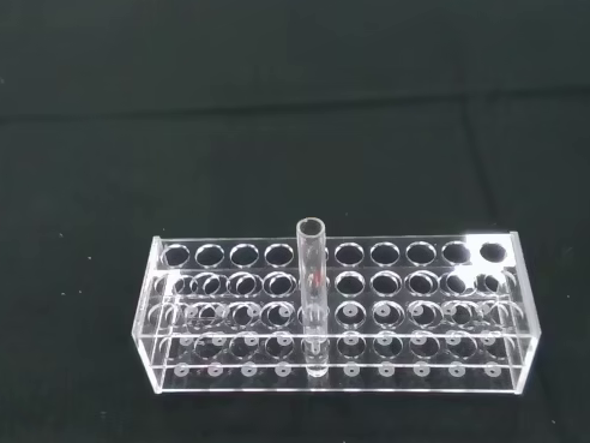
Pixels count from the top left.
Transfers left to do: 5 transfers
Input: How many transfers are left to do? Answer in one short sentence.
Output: There are 5 transfers left to do.
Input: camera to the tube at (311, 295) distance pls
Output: 446 millimeters
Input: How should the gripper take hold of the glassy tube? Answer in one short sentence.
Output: Grip it gently near the top and lift it straight up so it doesn't knock against the rack.
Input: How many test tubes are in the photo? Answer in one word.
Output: One
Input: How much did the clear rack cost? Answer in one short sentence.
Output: I can't tell the rack's price from a photo.
